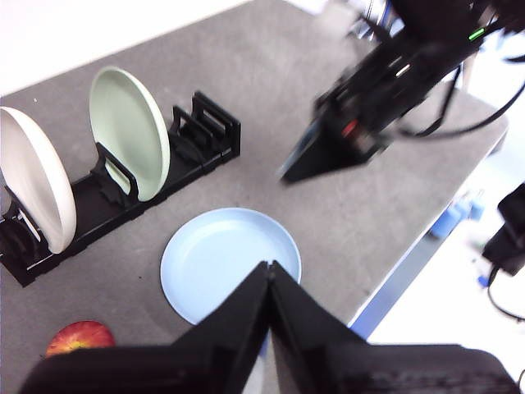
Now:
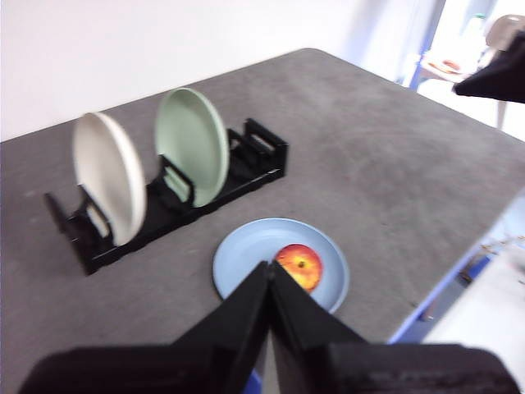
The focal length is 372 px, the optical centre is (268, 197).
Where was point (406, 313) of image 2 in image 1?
[359, 301]
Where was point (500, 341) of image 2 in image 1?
[451, 326]
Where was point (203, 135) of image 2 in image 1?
[139, 121]
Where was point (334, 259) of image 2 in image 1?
[288, 251]
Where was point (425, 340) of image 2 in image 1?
[377, 329]
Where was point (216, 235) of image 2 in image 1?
[164, 230]
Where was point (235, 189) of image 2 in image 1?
[183, 176]
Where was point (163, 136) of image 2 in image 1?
[97, 121]
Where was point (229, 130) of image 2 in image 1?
[175, 107]
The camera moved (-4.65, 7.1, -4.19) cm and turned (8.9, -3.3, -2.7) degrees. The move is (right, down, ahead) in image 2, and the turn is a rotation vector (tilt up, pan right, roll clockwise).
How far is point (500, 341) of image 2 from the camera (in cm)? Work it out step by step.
Same point in image 1: (451, 326)
Lens distortion: small
With the camera's turn undone = (451, 326) rotated by (-8.9, 3.3, 2.7) degrees = (485, 411)
Shift in y = 411 - 341 = 70 px
Pixels from centre = 411 - 197 = 214 px
Depth = (focal length × move down - pixels from centre × move ahead) / shift = (372 × 7.1 - 214 × (-4.19)) / 70 = (2641.2 - (-896.66)) / 70 = 3537.86 / 70 = 50.5 cm
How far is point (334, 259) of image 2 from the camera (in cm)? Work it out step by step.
Same point in image 1: (288, 251)
Lens distortion: small
With the camera's turn undone = (288, 251) rotated by (-8.9, 3.3, 2.7) degrees = (307, 314)
Shift in y = 314 - 259 = 55 px
Pixels from centre = 314 - 197 = 117 px
Depth = (focal length × move down - pixels from centre × move ahead) / shift = (372 × 7.1 - 117 × (-4.19)) / 55 = (2641.2 - (-490.23)) / 55 = 3131.43 / 55 = 56.9 cm
